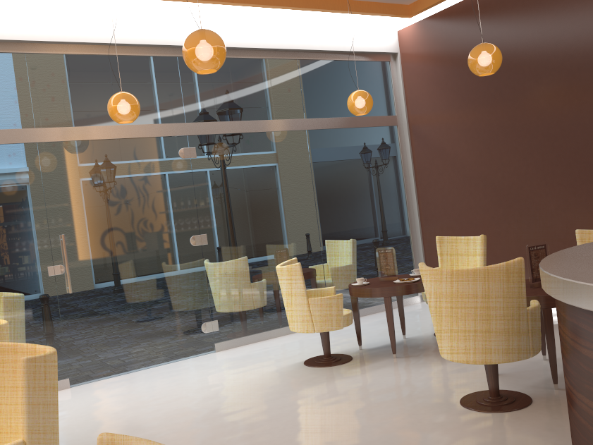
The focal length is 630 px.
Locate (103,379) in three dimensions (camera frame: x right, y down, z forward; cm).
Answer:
(-201, 163, 642)

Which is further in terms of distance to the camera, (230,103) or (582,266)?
(230,103)

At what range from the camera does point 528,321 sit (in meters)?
4.09

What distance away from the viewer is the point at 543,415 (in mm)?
4039

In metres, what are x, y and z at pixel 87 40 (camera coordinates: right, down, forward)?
(-2.18, -1.89, 6.43)

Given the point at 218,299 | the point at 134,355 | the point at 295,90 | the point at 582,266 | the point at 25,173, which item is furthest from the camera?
the point at 295,90

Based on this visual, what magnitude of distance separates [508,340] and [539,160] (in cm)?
364

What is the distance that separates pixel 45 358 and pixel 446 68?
6728 millimetres

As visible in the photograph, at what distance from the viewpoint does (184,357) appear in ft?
22.7

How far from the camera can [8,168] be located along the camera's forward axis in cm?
604

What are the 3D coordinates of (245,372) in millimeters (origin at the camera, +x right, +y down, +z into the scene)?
(-492, 1453, 6023)

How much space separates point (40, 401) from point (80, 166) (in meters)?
4.15

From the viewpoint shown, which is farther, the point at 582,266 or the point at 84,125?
the point at 84,125

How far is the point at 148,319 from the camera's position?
265 inches

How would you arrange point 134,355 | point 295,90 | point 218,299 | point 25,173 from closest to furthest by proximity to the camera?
1. point 25,173
2. point 134,355
3. point 218,299
4. point 295,90

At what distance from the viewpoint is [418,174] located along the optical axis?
876cm

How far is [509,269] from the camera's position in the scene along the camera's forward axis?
3.99m

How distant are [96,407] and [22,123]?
2867 mm

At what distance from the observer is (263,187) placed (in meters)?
7.59

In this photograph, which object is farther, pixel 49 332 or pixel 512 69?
pixel 512 69

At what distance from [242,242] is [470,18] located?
3886 mm

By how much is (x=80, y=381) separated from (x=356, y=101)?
4231 mm

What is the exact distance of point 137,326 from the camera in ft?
21.8
